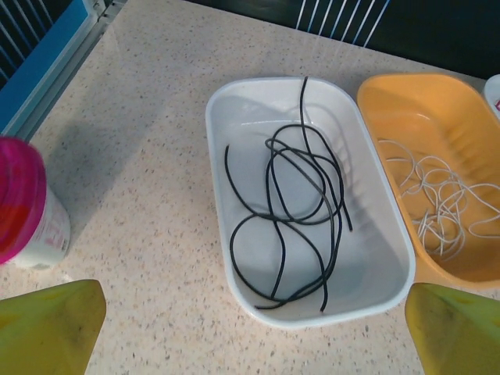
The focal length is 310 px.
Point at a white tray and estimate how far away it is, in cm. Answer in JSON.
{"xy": [375, 258], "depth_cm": 30.0}
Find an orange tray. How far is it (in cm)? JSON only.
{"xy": [422, 101], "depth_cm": 39.6}
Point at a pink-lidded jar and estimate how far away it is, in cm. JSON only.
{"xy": [23, 203], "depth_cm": 20.4}
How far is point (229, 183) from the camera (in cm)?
33.6
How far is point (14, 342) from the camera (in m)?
0.06
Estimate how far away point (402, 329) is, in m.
0.29
